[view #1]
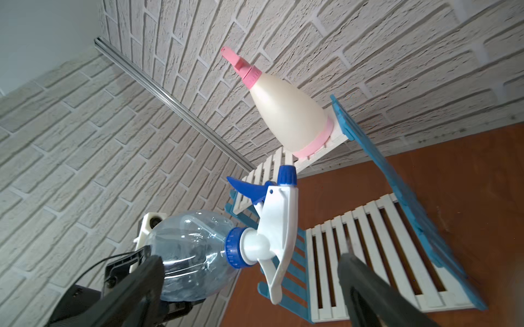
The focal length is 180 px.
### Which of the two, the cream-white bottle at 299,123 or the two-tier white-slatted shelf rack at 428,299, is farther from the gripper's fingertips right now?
The two-tier white-slatted shelf rack.

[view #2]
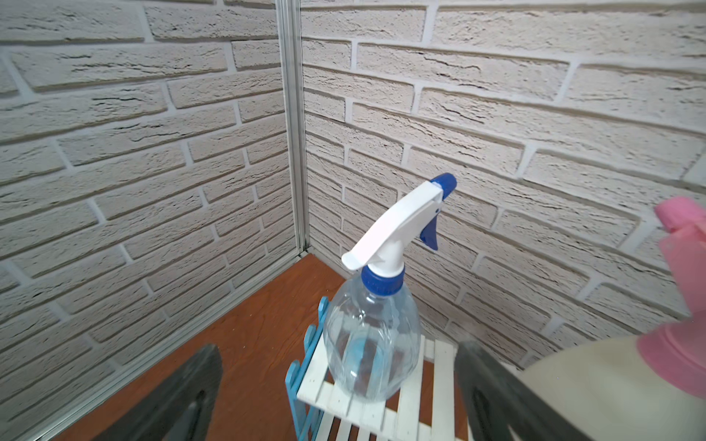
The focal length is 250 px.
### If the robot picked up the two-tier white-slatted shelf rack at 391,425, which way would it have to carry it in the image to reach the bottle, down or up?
Up.

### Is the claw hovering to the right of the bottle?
No.

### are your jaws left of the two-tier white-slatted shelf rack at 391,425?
Yes.

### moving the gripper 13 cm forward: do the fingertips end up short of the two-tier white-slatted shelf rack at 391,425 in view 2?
No.

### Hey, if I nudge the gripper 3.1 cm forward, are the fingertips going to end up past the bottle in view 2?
No.

